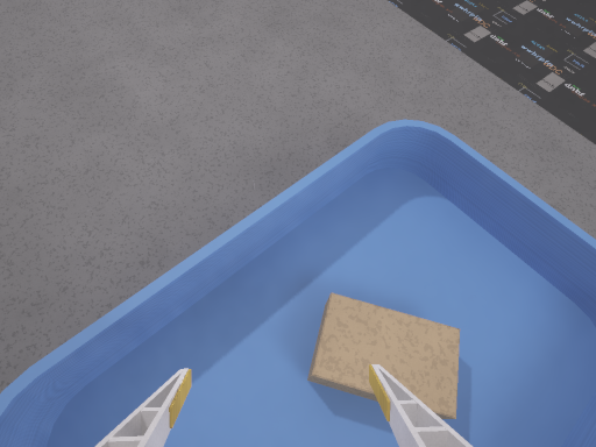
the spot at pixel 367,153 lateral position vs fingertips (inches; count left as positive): -2.4
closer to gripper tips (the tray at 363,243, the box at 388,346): box
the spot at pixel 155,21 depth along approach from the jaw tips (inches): 9.4
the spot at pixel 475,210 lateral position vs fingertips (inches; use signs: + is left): -5.6
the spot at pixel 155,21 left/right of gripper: left
